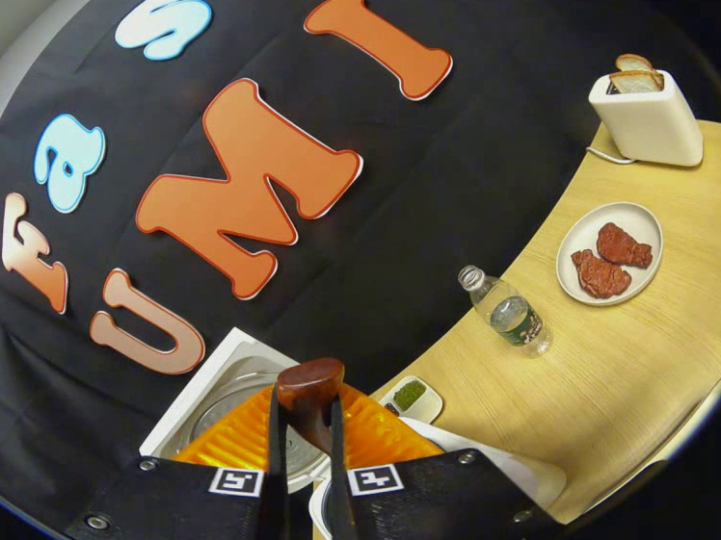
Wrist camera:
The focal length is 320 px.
[request] How far away from the viewer does the point at (259, 146) sit?
1. 101.8cm
2. 47.6cm
[reply] 2
[request] Determine whether the point at (135, 126) is located at a distance greater than 20cm from the camera.
1. Yes
2. No
[reply] 1
[request] Estimate the camera's range to the point at (397, 389).
1. 102.4cm
2. 64.0cm
[reply] 2
[request] I want the one farther from the camera, the point at (117, 409) or the point at (226, 463).
1. the point at (226, 463)
2. the point at (117, 409)
[reply] 2
[request] Based on this photo, what's the distance between the point at (117, 409) and the point at (226, 463)?
1. 98.2cm
2. 59.9cm
[reply] 1
[request] For this image, determine the depth of the point at (256, 454).
1. 7.7cm
2. 5.4cm
[reply] 1
